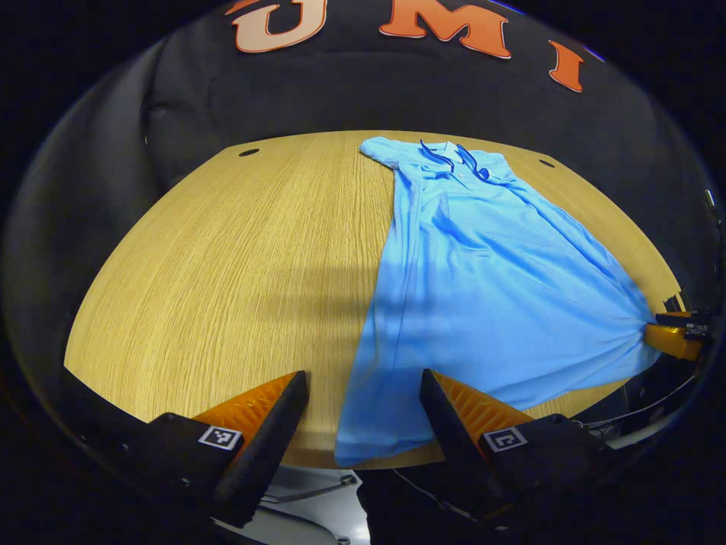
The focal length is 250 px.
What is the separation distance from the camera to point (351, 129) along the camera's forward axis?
0.59 metres

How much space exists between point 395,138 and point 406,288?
1.771 ft

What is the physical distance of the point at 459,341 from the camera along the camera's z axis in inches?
6.23

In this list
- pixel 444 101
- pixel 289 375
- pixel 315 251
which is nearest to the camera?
pixel 289 375

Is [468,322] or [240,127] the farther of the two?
[240,127]

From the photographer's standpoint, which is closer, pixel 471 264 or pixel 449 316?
pixel 449 316

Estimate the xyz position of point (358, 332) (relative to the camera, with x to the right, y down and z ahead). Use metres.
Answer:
(-0.004, 0.050, 0.172)

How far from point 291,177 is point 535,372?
1.420 ft

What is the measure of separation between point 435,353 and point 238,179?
0.46 m

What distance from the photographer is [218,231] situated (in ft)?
0.88

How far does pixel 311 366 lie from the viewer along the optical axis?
153 mm

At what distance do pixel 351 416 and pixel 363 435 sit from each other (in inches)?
0.64

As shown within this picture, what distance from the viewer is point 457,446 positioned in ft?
0.23

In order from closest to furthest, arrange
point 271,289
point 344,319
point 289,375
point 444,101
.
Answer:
point 289,375, point 344,319, point 271,289, point 444,101

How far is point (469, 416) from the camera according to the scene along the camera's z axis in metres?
0.08

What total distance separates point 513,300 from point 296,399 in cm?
19.0

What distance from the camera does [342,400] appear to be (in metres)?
0.14

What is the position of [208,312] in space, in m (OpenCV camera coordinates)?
(-0.139, 0.040, 0.183)

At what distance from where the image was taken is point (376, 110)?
53.3cm

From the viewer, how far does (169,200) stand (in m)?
0.36

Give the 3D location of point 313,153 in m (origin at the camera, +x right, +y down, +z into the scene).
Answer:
(-0.106, -0.291, 0.453)

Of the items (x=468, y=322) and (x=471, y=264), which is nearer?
(x=468, y=322)

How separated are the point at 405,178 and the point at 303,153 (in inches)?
11.15
